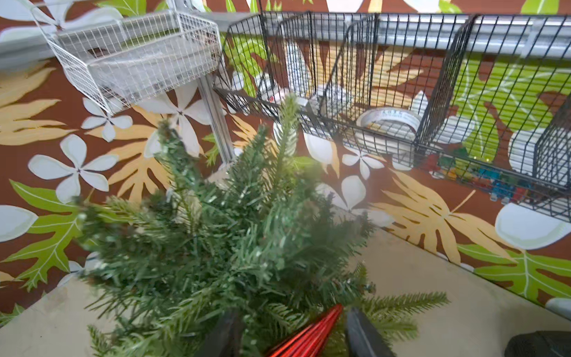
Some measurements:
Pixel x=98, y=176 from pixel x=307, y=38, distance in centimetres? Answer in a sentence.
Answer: That's roughly 56.3 cm.
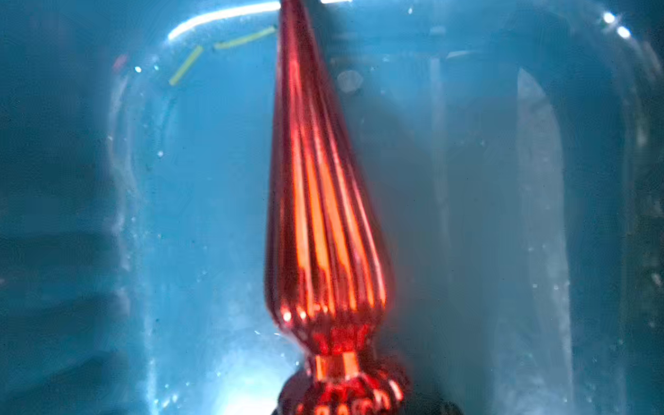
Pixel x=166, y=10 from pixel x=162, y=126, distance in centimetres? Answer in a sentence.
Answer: That's roughly 2.6 cm.
